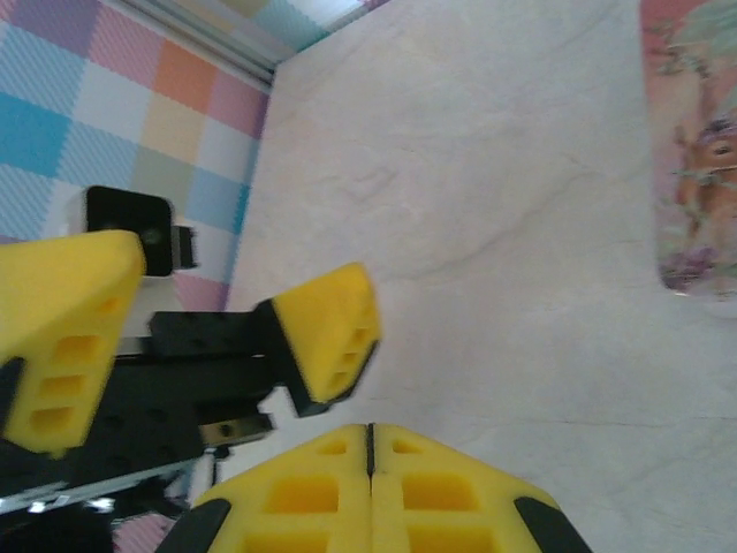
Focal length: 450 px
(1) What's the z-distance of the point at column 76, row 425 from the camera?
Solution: 12.6 centimeters
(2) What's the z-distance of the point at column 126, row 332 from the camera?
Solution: 19.7 centimeters
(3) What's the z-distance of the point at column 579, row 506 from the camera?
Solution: 29.4 centimeters
